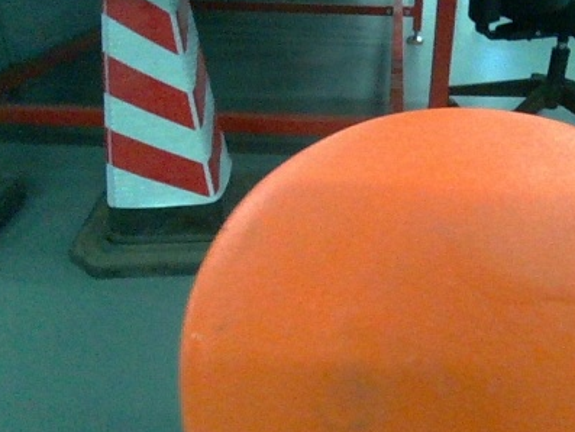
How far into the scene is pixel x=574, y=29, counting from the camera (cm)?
127.0
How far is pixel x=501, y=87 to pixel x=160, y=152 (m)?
1.046
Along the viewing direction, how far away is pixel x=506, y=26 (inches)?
57.0
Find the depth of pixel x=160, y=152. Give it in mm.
1097
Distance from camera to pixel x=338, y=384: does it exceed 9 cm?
No.
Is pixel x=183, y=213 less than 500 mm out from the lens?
No.
